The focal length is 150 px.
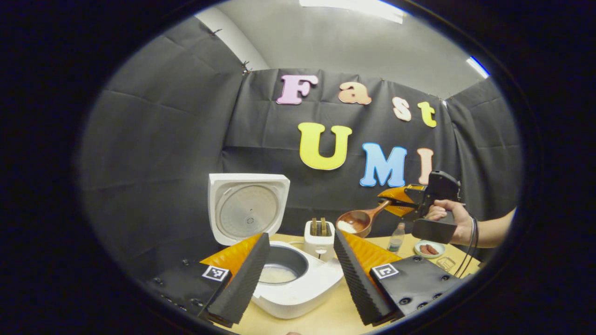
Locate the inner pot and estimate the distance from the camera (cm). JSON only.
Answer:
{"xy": [281, 265], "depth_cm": 46.9}

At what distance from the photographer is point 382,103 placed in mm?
922

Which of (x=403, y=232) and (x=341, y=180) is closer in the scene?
(x=403, y=232)

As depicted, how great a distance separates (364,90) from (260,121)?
2.858 feet

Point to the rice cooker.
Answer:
(298, 291)

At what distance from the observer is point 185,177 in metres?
0.650

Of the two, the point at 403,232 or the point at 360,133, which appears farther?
the point at 360,133

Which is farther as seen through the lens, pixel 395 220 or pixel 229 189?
pixel 395 220

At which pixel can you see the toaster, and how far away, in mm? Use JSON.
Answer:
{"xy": [318, 238], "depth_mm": 543}

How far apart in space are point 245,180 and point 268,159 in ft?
1.982

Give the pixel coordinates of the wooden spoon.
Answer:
(355,222)

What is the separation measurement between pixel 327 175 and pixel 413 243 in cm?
79.6

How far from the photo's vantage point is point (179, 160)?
61.0cm

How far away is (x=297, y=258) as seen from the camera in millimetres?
423

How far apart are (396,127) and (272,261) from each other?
1216 mm

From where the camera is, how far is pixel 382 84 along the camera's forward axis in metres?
0.923

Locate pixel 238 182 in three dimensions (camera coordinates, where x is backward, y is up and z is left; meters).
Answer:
(-0.356, -0.034, 0.157)

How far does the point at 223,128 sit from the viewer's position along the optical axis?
91.9 centimetres

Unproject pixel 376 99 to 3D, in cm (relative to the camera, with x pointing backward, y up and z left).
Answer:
(-93.0, 63.9, -60.8)

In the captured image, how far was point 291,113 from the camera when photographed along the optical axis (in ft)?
3.215

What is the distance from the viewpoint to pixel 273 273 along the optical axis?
426mm
